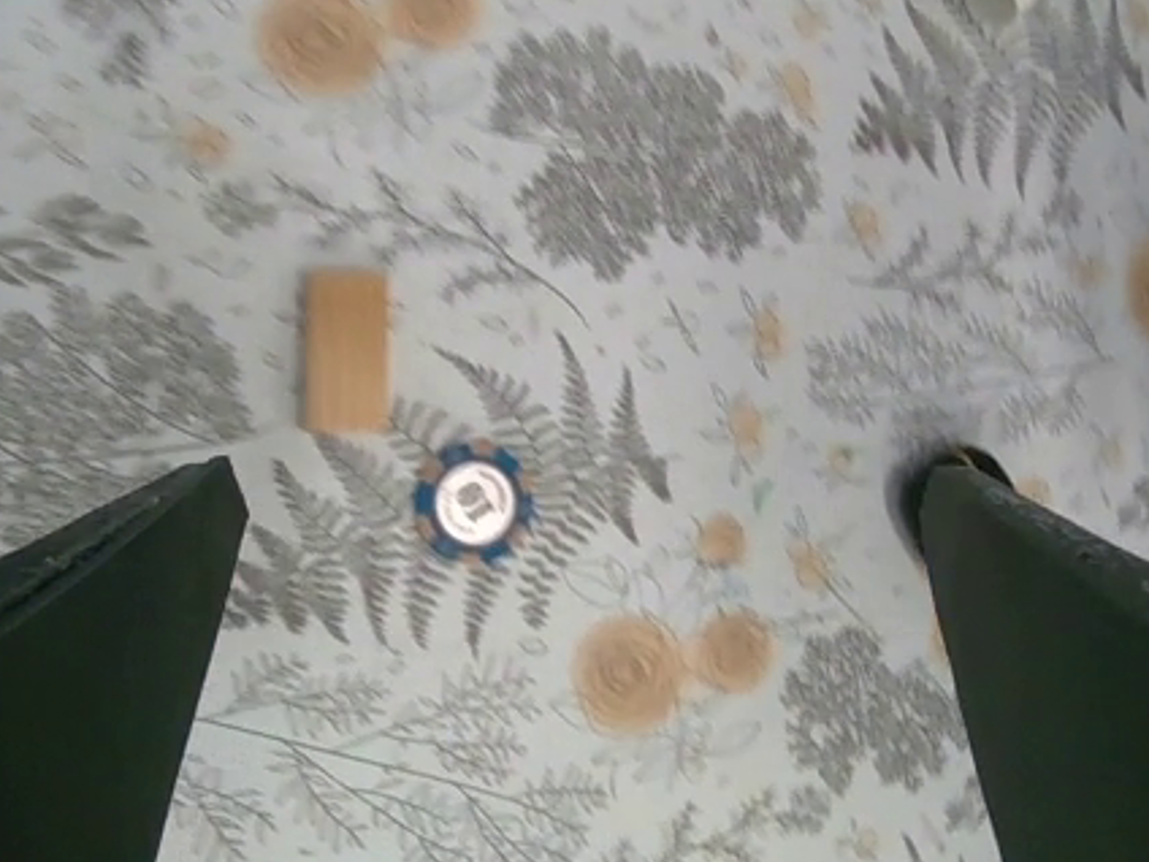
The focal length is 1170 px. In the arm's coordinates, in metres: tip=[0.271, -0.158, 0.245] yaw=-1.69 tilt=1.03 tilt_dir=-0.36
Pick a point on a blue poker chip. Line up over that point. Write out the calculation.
Blue poker chip: at (472, 494)
Going straight down, the gripper lands at: (309, 481)
Offset right in the image ≈ 0.053 m
Offset up in the image ≈ -0.004 m
Image right, in the arm's axes = (cos(yaw), sin(yaw)) = (cos(-1.69), sin(-1.69)) = (-0.119, -0.993)
Image up, in the arm's axes = (-sin(yaw), cos(yaw)) = (0.993, -0.119)
Move = offset right × image right + offset up × image up = 0.053 × (-0.119, -0.993) + (-0.004) × (0.993, -0.119) = (-0.010, -0.052) m
New position = tip + move = (0.271, -0.158) + (-0.010, -0.052) = (0.261, -0.210) m
Distance to move = √((-0.010)² + (-0.052)²) = 0.053 m
Lined up to begin with (within 0.02 m)? 0.053 ≥ 0.02, so no
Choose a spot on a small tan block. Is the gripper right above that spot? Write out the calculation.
Small tan block: at (345, 304)
Going straight down, the gripper lands at: (309, 481)
Offset right in the image ≈ 0.008 m
Offset up in the image ≈ 0.055 m
Image right, in the arm's axes = (cos(yaw), sin(yaw)) = (cos(-1.69), sin(-1.69)) = (-0.119, -0.993)
Image up, in the arm's axes = (-sin(yaw), cos(yaw)) = (0.993, -0.119)
Move = offset right × image right + offset up × image up = 0.008 × (-0.119, -0.993) + 0.055 × (0.993, -0.119) = (0.054, -0.014) m
New position = tip + move = (0.271, -0.158) + (0.054, -0.014) = (0.325, -0.172) m
Distance to move = √(0.054² + (-0.014)²) = 0.056 m
Lined up (within 0.02 m)? 0.056 ≥ 0.02, so no
